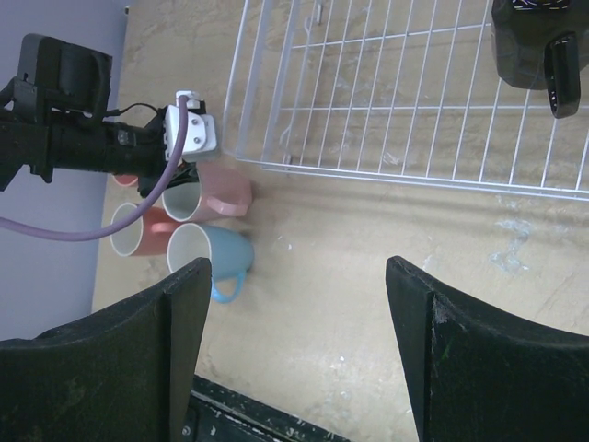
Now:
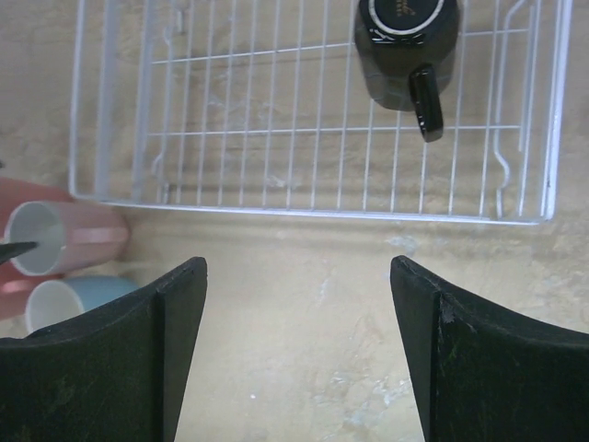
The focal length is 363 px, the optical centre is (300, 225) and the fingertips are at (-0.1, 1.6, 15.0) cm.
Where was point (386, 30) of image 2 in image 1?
out of view
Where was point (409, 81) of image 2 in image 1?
[546, 53]
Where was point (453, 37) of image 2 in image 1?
out of view
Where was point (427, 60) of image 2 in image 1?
[569, 27]
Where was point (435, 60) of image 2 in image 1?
[579, 28]
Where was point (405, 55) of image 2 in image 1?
[546, 22]
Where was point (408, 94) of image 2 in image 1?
[542, 72]
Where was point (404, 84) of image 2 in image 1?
[539, 60]
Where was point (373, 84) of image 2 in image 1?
[503, 64]
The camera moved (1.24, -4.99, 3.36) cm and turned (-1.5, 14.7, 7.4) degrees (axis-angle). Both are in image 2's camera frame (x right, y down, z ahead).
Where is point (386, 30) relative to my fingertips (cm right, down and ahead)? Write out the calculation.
Same point in image 1: out of view, so can't triangulate
Depth ≈ 23.6 cm
Right of the camera = (x - centre x) × depth / focal length = (386 - 300) × 23.6 / 363 = 5.6 cm
Down from the camera = (y - centre y) × depth / focal length = (30 - 225) × 23.6 / 363 = -12.7 cm
Offset = (right, down, depth) - fingertips = (5.6, -12.7, 23.6) - (-0.1, 1.6, 15.0) = (5.7, -14.3, 8.6) cm
Between the fingers? no
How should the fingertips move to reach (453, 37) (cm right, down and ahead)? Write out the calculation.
Same point in image 1: out of view, so can't triangulate
Depth ≈ 25.0 cm
Right of the camera ≈ 10.7 cm
Down from the camera ≈ -13.2 cm
Offset = (right, down, depth) - fingertips = (10.7, -13.2, 25.0) - (-0.1, 1.6, 15.0) = (10.8, -14.8, 10.0) cm
Between the fingers? no
